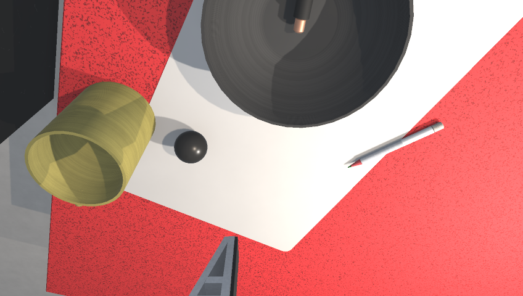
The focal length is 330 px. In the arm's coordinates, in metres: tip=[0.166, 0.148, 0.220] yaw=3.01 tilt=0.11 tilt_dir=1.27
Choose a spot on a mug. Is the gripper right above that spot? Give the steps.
Mug: pixel (83, 160)
Going straight down, the gripper lands at: (305, 21)
Gap right in the picture ≈ -0.248 m
Gap up in the picture ≈ -0.145 m
Picture right, in the arm's axes = (cos(yaw), sin(yaw)) = (cos(3.01), sin(3.01)) = (-0.991, 0.131)
Picture up, in the arm's axes = (-sin(yaw), cos(yaw)) = (-0.131, -0.991)
Move = gap right × picture right + gap up × picture up = -0.248 × (-0.991, 0.131) + (-0.145) × (-0.131, -0.991) = (0.265, 0.111) m
Target = tip + move = (0.166, 0.148) + (0.265, 0.111) = (0.431, 0.259) m
Length of the move = √(0.265² + 0.111²) = 0.287 m
Lined up (within 0.02 m)? 0.287 ≥ 0.02, so no
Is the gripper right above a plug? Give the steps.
Plug: pixel (301, 14)
Going straight down, the gripper lands at: (305, 21)
Gap right in the picture ≈ -0.004 m
Gap up in the picture ≈ 0.009 m
Picture right, in the arm's axes = (cos(yaw), sin(yaw)) = (cos(3.01), sin(3.01)) = (-0.991, 0.131)
Picture up, in the arm's axes = (-sin(yaw), cos(yaw)) = (-0.131, -0.991)
Move = gap right × picture right + gap up × picture up = -0.004 × (-0.991, 0.131) + 0.009 × (-0.131, -0.991) = (0.003, -0.009) m
Target = tip + move = (0.166, 0.148) + (0.003, -0.009) = (0.169, 0.139) m
Length of the move = √(0.003² + (-0.009)²) = 0.009 m
Lined up (within 0.02 m)? 0.009 < 0.02, so yes
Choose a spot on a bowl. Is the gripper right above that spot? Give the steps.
Bowl: pixel (308, 61)
Going straight down, the gripper lands at: (305, 21)
Gap right in the picture ≈ 0.007 m
Gap up in the picture ≈ -0.043 m
Picture right, in the arm's axes = (cos(yaw), sin(yaw)) = (cos(3.01), sin(3.01)) = (-0.991, 0.131)
Picture up, in the arm's axes = (-sin(yaw), cos(yaw)) = (-0.131, -0.991)
Move = gap right × picture right + gap up × picture up = 0.007 × (-0.991, 0.131) + (-0.043) × (-0.131, -0.991) = (-0.001, 0.044) m
Target = tip + move = (0.166, 0.148) + (-0.001, 0.044) = (0.165, 0.192) m
Length of the move = √((-0.001)² + 0.044²) = 0.044 m
Lined up (within 0.02 m)? 0.044 ≥ 0.02, so no
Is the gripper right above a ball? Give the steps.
Ball: pixel (190, 147)
Going straight down, the gripper lands at: (305, 21)
Gap right in the picture ≈ -0.125 m
Gap up in the picture ≈ -0.133 m
Picture right, in the arm's axes = (cos(yaw), sin(yaw)) = (cos(3.01), sin(3.01)) = (-0.991, 0.131)
Picture up, in the arm's axes = (-sin(yaw), cos(yaw)) = (-0.131, -0.991)
Move = gap right × picture right + gap up × picture up = -0.125 × (-0.991, 0.131) + (-0.133) × (-0.131, -0.991) = (0.141, 0.115) m
Target = tip + move = (0.166, 0.148) + (0.141, 0.115) = (0.307, 0.263) m
Length of the move = √(0.141² + 0.115²) = 0.182 m
Lined up (within 0.02 m)? 0.182 ≥ 0.02, so no
